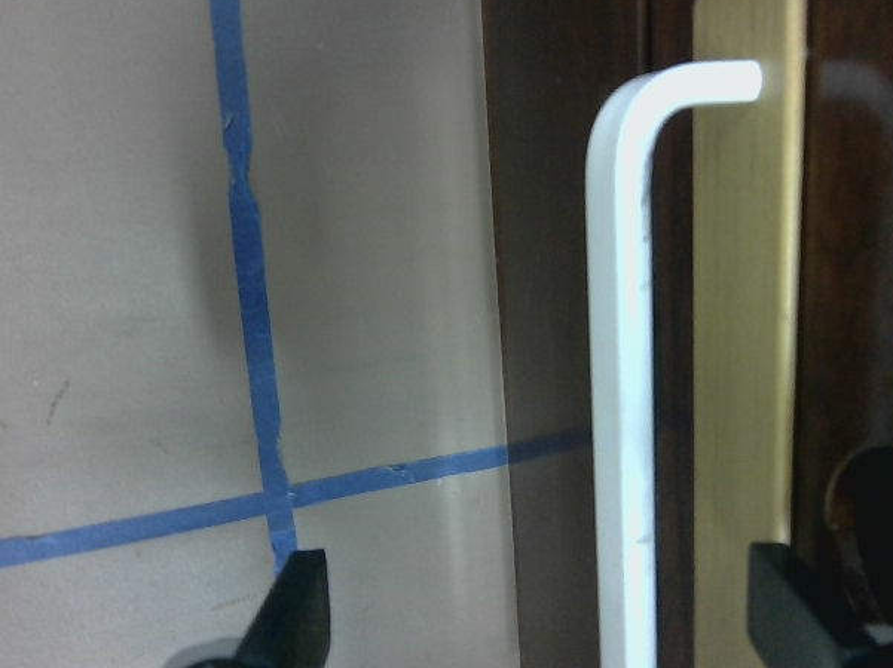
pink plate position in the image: no pink plate in this image
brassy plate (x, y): (x=749, y=327)
